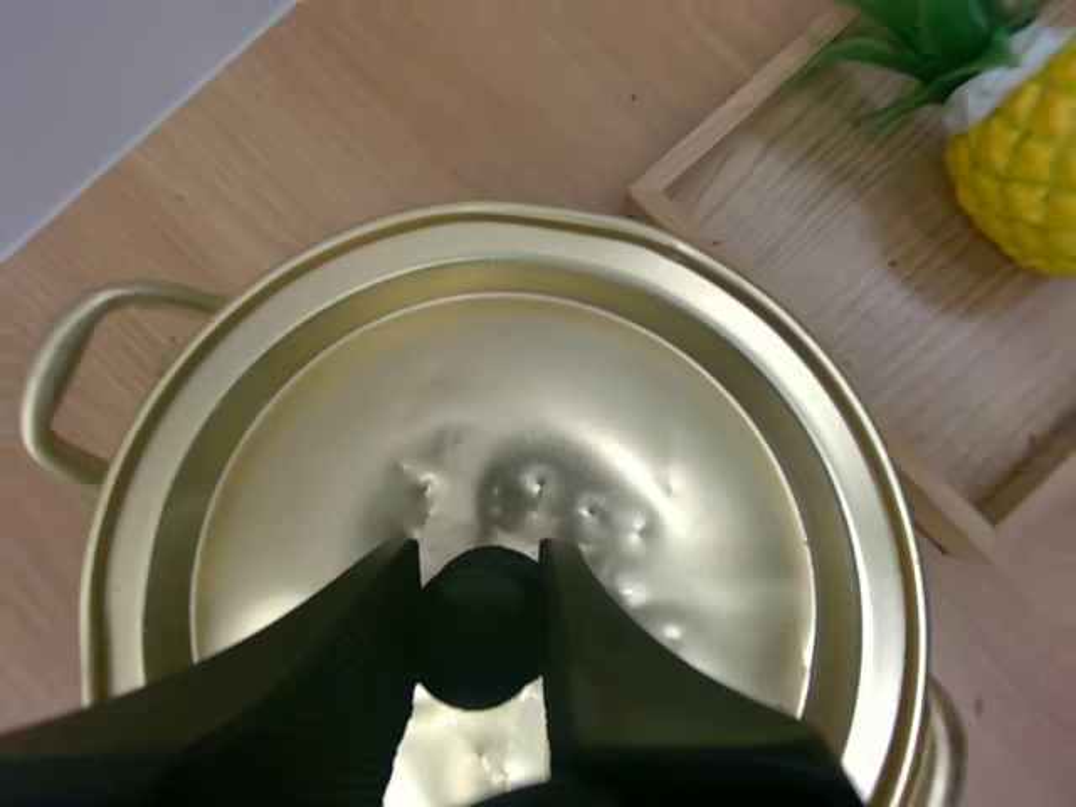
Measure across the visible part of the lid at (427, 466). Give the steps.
Actual size ≈ 17.7 cm
Edge pixels: (132, 429), (909, 528)
Size in the image = sqrt((909 - 132)^2 + (528 - 429)^2) = 783 px
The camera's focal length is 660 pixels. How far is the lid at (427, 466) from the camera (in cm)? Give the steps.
Depth = focal length * actual size / size in the image = 660 * 17.7 / 783 = 14.9 cm
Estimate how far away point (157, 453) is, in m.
0.15
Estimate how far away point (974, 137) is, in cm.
18.6
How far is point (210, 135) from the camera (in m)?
0.24
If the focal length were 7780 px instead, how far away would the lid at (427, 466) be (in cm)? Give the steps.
Depth = focal length * actual size / size in the image = 7780 * 17.7 / 783 = 175.9 cm
